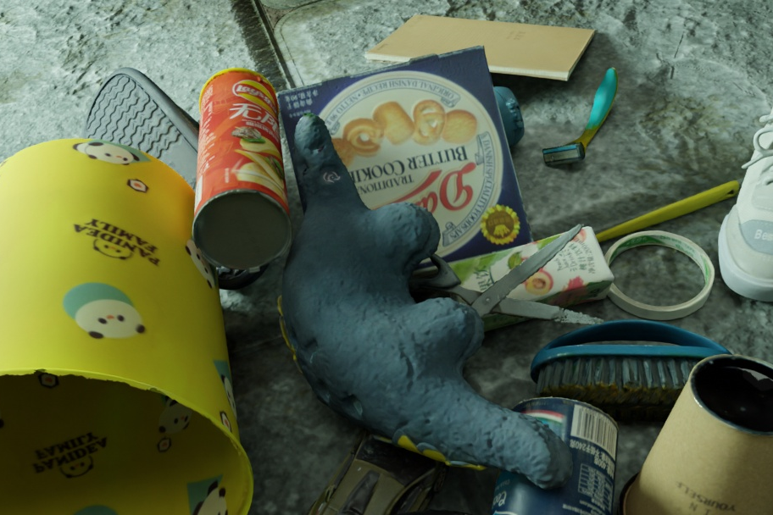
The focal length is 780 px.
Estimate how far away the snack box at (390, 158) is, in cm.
65.9
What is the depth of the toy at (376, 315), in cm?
55.5
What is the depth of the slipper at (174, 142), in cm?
73.8
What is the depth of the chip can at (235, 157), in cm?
61.7
